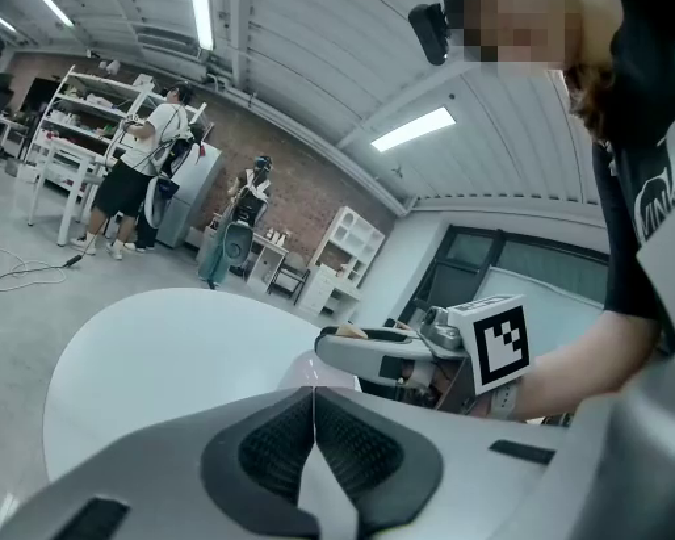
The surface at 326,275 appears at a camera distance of 3209 mm.
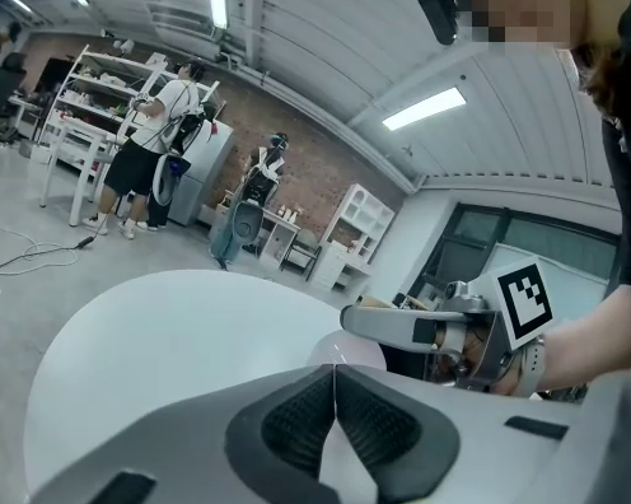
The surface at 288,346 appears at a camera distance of 274 mm.
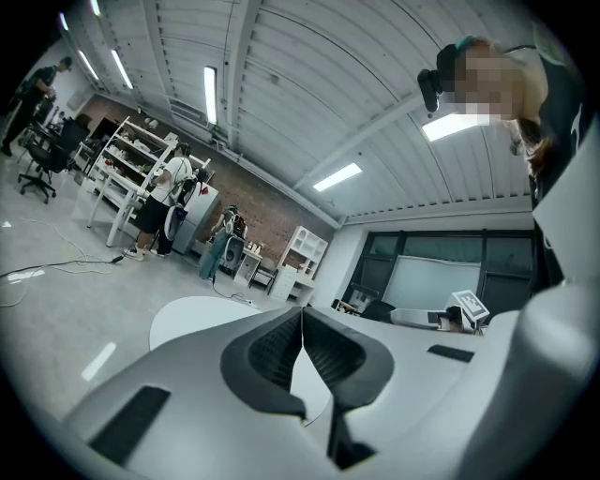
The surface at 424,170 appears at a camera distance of 1608 mm.
